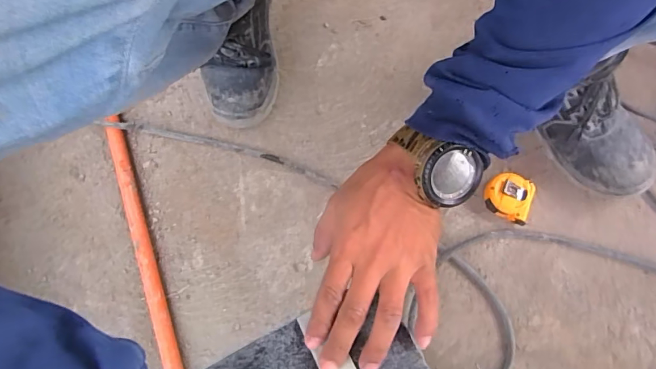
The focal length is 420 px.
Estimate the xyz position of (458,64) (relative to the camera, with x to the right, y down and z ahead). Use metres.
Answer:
(0.089, -0.082, 0.284)

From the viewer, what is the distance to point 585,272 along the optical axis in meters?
0.540

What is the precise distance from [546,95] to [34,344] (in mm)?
312

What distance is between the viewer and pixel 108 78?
228 millimetres

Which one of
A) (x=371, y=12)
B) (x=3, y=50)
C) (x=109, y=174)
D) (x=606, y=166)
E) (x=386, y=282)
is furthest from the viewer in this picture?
(x=371, y=12)

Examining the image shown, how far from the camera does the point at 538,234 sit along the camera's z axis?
55.4 cm

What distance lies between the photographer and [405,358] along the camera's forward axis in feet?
1.010

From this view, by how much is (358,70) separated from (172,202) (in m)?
0.338

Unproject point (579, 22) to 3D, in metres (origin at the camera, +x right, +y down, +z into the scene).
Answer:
(0.142, -0.092, 0.235)

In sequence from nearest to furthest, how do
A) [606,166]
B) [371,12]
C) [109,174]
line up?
[606,166] → [109,174] → [371,12]

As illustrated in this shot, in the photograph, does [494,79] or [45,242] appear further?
[45,242]

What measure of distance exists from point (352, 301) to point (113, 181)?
44.4 centimetres

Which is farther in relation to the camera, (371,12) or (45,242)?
(371,12)

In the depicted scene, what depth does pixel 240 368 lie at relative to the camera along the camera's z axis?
1.001ft

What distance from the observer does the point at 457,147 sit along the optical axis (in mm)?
295

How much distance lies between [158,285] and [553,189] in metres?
0.542

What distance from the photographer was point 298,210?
57.1 cm

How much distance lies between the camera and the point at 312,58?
2.127 feet

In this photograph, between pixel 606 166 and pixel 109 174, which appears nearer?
pixel 606 166

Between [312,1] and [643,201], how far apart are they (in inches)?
22.58

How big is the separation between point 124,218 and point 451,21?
0.564 metres

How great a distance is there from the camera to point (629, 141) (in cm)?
52.5

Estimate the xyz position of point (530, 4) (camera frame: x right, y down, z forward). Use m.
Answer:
(0.123, -0.109, 0.253)
